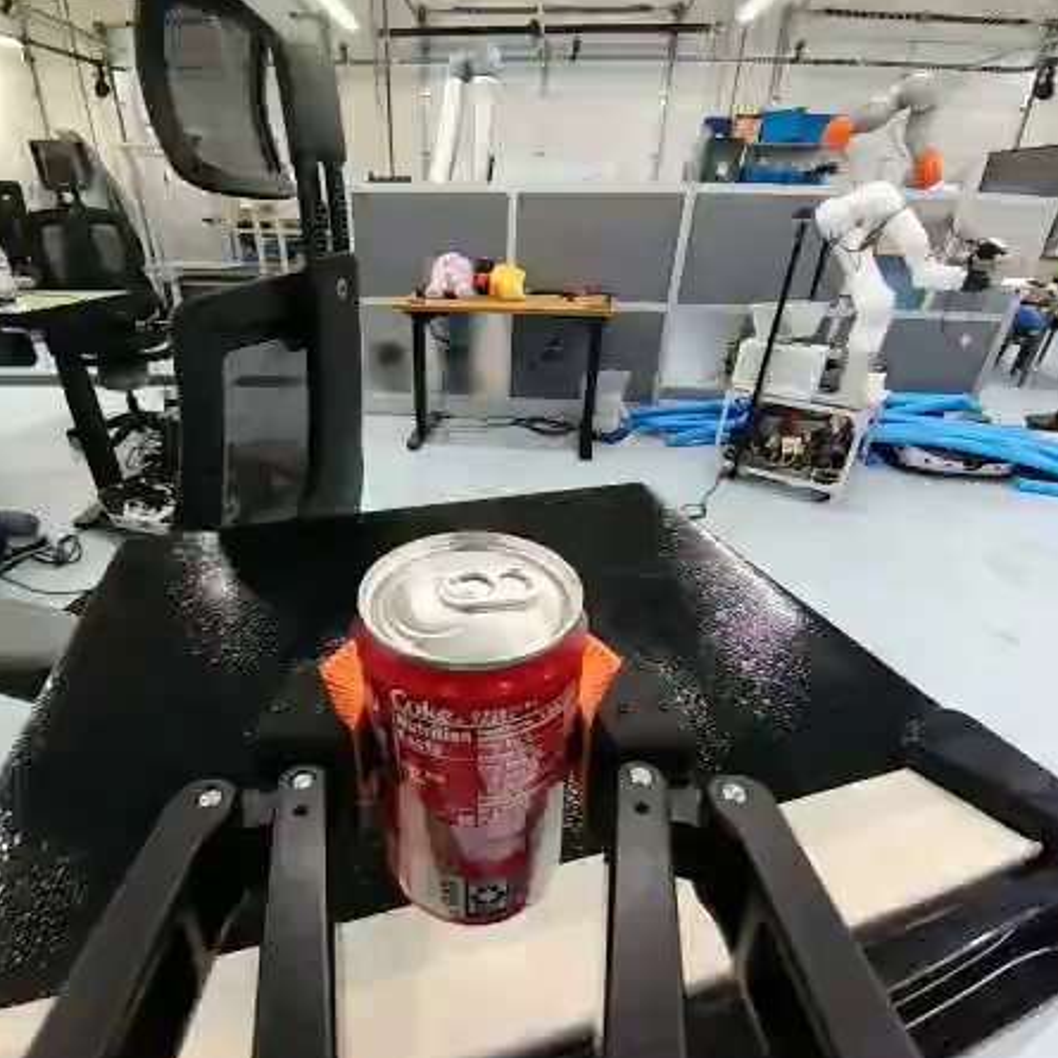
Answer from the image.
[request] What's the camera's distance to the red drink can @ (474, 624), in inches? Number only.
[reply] 5.2
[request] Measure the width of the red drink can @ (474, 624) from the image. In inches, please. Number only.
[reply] 1.9
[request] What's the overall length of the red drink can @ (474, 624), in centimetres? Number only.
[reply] 11.4
